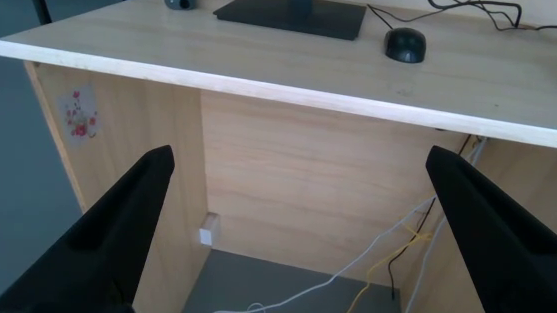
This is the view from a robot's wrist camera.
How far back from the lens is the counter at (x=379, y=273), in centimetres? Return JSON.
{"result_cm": 109.8}

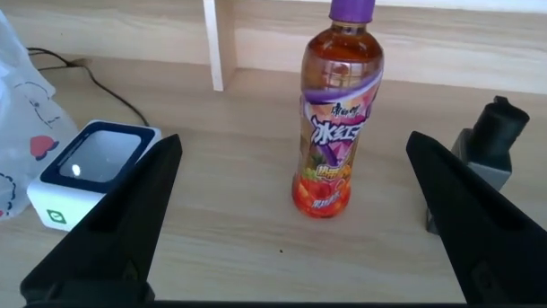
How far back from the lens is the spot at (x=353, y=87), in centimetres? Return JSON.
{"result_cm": 20.0}

